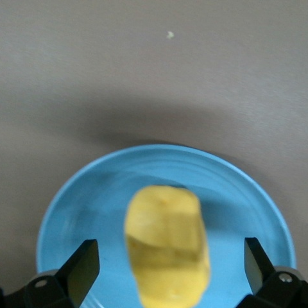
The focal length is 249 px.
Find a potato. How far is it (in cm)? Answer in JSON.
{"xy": [168, 246], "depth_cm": 15.7}
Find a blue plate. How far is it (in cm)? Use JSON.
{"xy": [238, 193], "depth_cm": 18.8}
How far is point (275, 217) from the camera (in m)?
0.184
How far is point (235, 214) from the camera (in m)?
0.194
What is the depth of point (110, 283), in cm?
21.0
